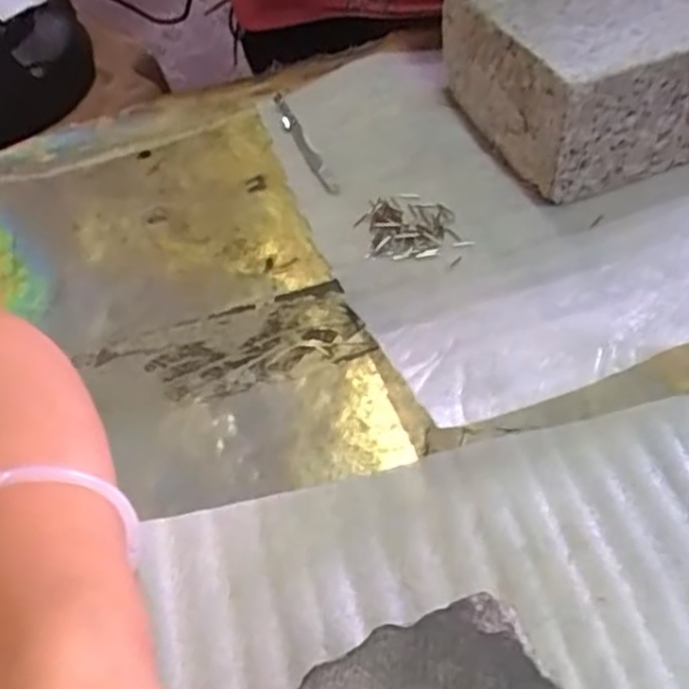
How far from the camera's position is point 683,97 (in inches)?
16.19

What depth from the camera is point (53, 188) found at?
485mm

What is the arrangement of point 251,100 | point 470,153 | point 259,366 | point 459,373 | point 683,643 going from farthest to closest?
point 251,100 > point 470,153 > point 259,366 > point 459,373 > point 683,643

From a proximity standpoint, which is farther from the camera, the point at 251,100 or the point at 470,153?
the point at 251,100

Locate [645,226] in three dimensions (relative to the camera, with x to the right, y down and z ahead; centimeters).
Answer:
(16.7, -6.5, 41.2)

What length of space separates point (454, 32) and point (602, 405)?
268 millimetres

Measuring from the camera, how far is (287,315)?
0.405 m

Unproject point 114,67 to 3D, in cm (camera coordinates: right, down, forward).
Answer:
(-25.2, -30.4, 88.2)

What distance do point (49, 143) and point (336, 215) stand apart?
0.209 m

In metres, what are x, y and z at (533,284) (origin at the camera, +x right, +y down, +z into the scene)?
(0.099, -0.031, 0.388)

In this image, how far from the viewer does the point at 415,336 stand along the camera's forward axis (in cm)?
36.6

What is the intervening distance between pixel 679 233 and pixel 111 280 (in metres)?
0.313

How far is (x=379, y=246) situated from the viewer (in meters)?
0.431

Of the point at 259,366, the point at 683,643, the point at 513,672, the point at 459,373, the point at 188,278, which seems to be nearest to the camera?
the point at 513,672

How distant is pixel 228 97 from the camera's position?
1.749ft

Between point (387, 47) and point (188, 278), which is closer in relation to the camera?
point (188, 278)

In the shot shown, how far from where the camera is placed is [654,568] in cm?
28.9

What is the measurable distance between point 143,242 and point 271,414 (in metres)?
0.150

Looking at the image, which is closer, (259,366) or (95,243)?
(259,366)

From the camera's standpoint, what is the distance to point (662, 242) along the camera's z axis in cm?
39.8

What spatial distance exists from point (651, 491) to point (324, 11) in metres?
0.545

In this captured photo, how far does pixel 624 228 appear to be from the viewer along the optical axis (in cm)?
41.4

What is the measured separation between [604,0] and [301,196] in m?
0.200
